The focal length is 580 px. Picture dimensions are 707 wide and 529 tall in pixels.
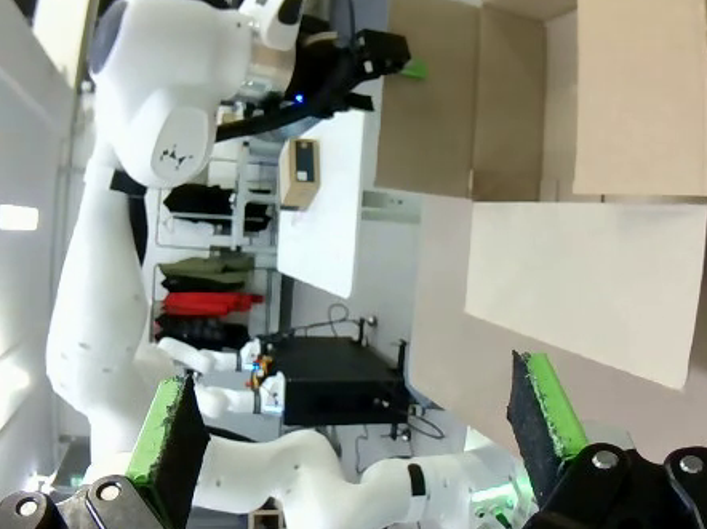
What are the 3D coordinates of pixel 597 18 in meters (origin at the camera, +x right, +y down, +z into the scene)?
(0.202, -0.199, 0.422)

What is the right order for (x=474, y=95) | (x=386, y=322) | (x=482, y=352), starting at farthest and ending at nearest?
(x=386, y=322)
(x=482, y=352)
(x=474, y=95)

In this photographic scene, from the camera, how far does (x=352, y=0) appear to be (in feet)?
13.720

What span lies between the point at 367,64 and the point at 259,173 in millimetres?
4702

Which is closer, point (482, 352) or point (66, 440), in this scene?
point (482, 352)

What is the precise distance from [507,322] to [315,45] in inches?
13.47

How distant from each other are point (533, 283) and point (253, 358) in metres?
2.536

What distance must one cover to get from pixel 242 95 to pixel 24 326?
4251 millimetres

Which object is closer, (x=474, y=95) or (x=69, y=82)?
(x=474, y=95)

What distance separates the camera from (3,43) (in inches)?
119.68

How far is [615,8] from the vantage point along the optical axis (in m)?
0.406

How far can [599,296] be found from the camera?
1.502ft

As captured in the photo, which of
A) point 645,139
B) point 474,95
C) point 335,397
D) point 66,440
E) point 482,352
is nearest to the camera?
point 645,139

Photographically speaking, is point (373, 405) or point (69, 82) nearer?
point (373, 405)

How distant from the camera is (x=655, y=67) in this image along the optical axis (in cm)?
37.9

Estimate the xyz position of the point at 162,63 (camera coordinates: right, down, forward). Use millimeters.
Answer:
(-164, -173, 464)

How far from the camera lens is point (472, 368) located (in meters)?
0.842

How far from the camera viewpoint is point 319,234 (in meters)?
1.924

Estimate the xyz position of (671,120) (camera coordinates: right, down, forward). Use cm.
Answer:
(23.0, -10.1, 37.0)

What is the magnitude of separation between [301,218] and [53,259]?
3734 mm

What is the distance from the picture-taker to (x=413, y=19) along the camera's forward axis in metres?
0.633

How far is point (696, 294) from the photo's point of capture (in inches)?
14.18

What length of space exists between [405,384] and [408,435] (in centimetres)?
31.1
